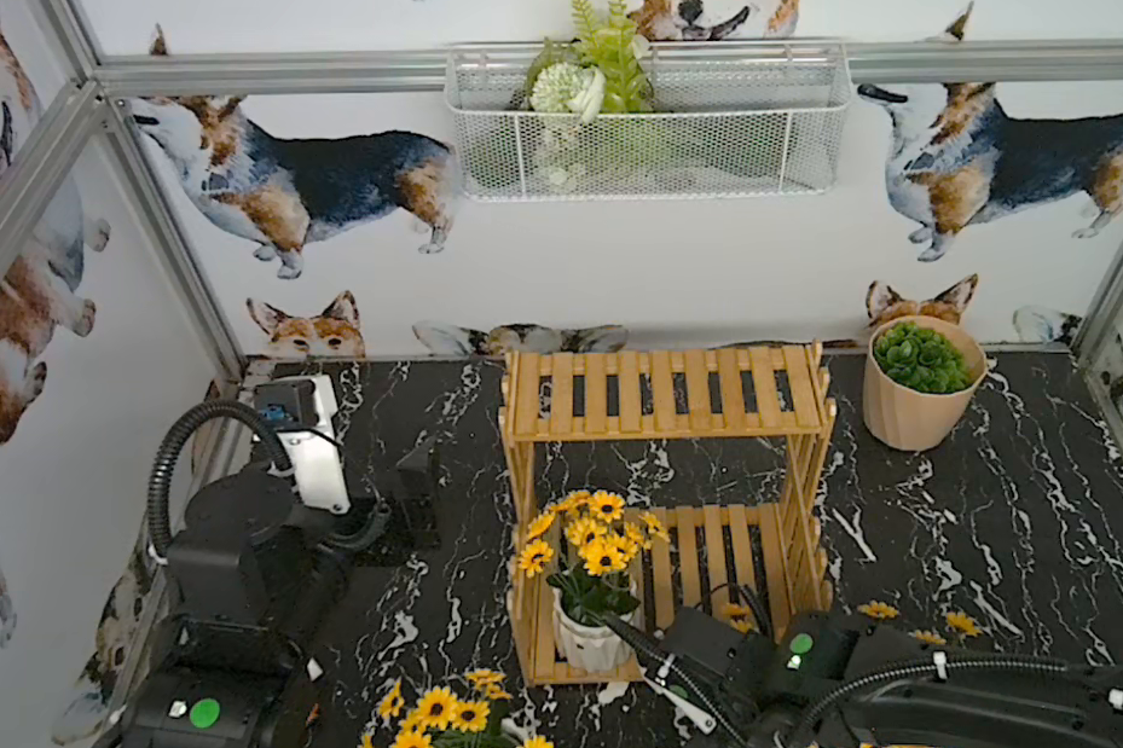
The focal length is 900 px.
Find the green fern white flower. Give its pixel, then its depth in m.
(600, 70), 0.833 m
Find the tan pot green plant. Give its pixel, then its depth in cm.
(921, 374), 106.4 cm
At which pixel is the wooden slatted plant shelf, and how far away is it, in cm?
(783, 394), 82.1 cm
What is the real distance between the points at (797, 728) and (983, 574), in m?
0.54
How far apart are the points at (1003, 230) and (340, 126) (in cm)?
81.1
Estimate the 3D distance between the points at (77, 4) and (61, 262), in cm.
25.6
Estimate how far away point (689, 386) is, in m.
0.83
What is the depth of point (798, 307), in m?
1.23
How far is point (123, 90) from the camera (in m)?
0.95
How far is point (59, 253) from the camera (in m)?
0.90
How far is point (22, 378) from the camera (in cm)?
83.1
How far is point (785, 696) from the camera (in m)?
0.59
